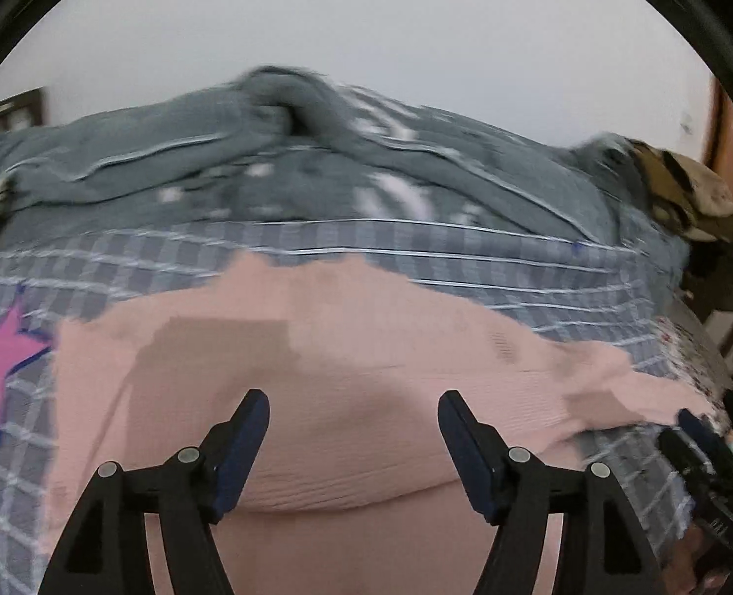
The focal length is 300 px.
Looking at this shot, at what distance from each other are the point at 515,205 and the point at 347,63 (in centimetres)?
50.8

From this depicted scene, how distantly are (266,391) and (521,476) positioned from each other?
0.152 m

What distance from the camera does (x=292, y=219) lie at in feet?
1.099

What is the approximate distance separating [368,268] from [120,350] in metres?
0.230

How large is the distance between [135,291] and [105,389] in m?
0.110

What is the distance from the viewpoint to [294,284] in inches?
10.21

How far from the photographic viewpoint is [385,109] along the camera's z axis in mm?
420

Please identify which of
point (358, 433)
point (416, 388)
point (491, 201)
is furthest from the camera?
point (491, 201)

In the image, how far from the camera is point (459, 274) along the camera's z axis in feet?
1.124

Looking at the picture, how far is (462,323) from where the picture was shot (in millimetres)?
270

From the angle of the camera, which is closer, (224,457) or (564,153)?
(224,457)

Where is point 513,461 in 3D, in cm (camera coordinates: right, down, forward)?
(4.2, 4.5, 6.9)

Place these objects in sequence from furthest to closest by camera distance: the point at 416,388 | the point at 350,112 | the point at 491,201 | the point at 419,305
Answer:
the point at 491,201 > the point at 350,112 > the point at 419,305 > the point at 416,388

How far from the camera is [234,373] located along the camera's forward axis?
17.7cm

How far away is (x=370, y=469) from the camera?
145mm

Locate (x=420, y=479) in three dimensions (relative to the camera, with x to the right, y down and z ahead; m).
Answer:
(0.031, 0.099, 0.143)

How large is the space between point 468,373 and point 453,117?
52.0 centimetres

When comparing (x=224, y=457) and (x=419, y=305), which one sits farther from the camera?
(x=419, y=305)

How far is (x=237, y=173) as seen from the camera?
0.304 meters

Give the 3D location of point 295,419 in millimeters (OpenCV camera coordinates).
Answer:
(-41, 71, 163)

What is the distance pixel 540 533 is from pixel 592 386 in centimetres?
25.0

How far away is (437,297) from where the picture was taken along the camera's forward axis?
0.943 ft

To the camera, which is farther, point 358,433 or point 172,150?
point 172,150
